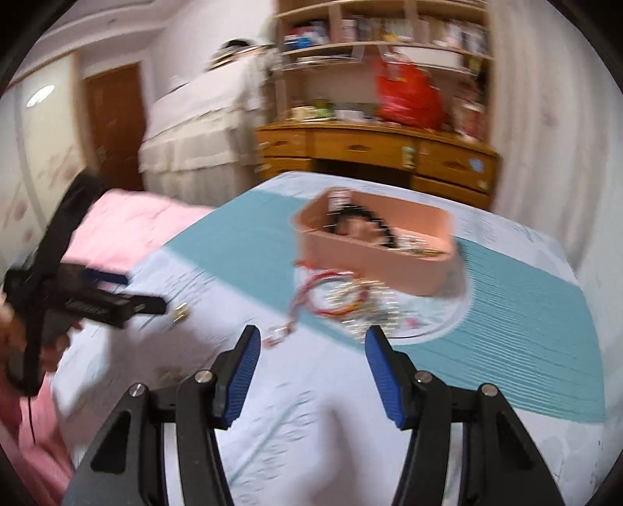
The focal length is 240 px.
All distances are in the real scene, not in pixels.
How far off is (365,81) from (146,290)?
5.106ft

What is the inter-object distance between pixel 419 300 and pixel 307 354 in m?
0.123

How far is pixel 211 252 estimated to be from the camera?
1.026 feet

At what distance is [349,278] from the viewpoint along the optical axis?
0.254 meters

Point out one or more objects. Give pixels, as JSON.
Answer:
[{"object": "pink box", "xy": [374, 241]}, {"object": "red bracelet", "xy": [335, 296]}]

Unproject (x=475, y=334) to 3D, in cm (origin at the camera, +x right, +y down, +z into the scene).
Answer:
(15.4, 6.2, 18.1)

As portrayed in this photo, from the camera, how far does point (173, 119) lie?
138.6 centimetres

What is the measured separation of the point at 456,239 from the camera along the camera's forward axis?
0.984 ft

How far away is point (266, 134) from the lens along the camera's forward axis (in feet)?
3.608

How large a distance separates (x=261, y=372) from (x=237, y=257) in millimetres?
168

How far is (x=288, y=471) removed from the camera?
0.113 m

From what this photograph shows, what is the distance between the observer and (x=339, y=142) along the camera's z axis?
95.8 centimetres

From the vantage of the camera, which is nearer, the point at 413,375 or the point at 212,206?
the point at 413,375

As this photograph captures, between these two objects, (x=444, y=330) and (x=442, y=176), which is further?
(x=442, y=176)

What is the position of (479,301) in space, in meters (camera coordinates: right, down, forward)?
(0.180, 0.035, 0.211)

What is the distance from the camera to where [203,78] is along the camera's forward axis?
118.1 cm

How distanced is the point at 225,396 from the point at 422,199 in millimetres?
452

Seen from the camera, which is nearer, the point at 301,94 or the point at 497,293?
the point at 497,293
